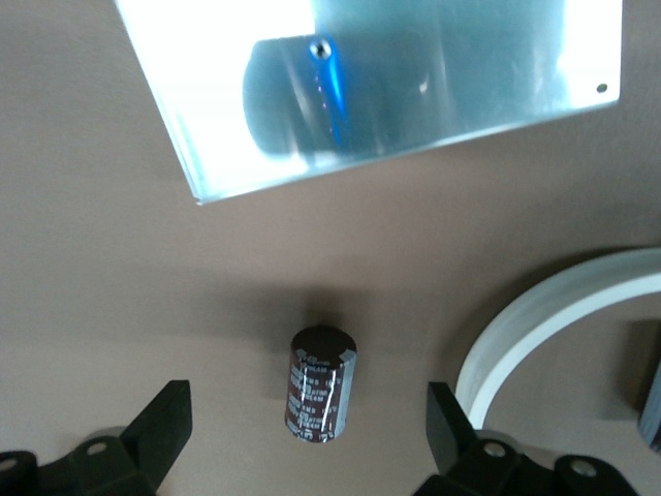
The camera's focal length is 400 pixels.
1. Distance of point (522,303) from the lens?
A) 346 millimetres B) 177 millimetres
B
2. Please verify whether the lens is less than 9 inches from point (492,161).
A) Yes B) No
A
